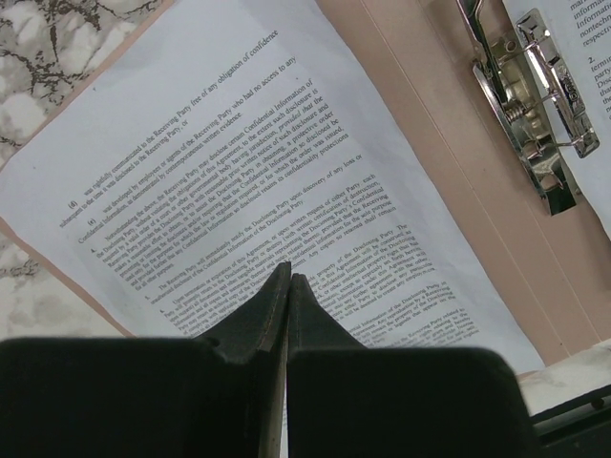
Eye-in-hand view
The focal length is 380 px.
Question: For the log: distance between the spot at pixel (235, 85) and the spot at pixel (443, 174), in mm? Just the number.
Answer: 116

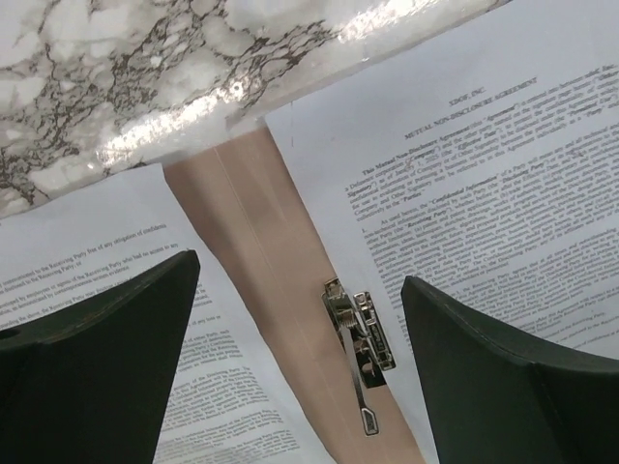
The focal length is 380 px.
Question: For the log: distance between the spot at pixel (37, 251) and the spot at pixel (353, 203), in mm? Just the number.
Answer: 193

